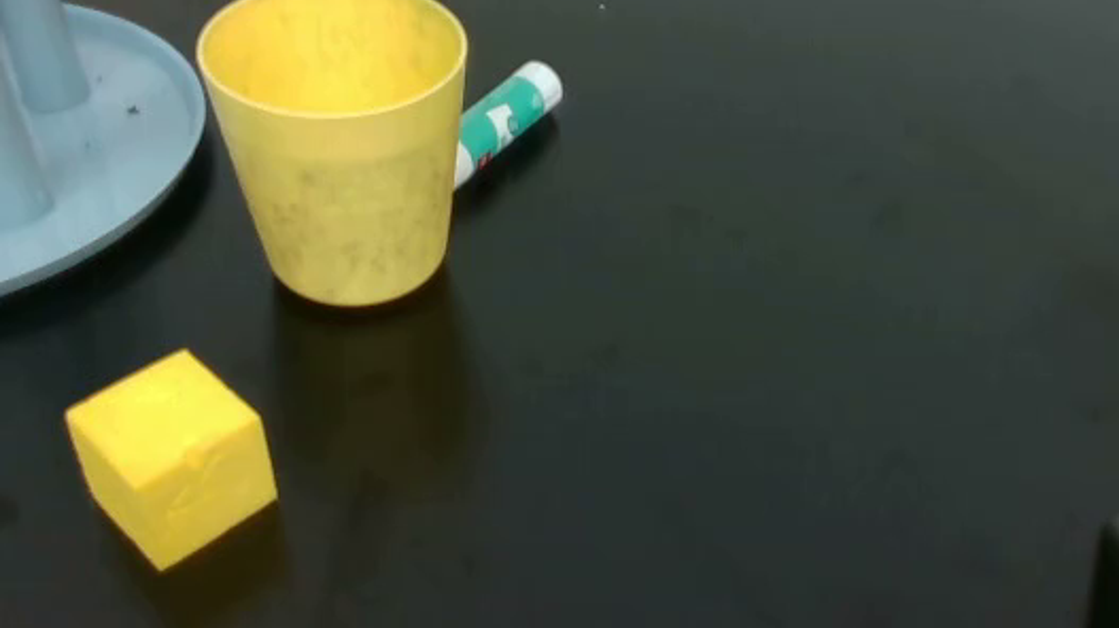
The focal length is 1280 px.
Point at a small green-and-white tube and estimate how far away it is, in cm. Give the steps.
Position in the image: (506, 119)
Endpoints: (481, 100), (515, 141)
Size in pixels = √((515 − 481)² + (141 − 100)²) = 53 px
True size ≈ 1.9 cm
Distance from the camera = focal length × true size ÷ size in pixels = 1280 × 1.9 ÷ 53 = 45.9 cm
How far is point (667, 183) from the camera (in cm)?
47.2
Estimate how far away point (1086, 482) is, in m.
0.376
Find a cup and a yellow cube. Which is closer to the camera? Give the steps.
Cup: pixel (336, 138), depth ≈ 35.5 cm
Yellow cube: pixel (173, 457), depth ≈ 31.5 cm
Comparison: 31.5 < 35.5
Closer to the camera: yellow cube
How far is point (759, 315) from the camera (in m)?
0.420
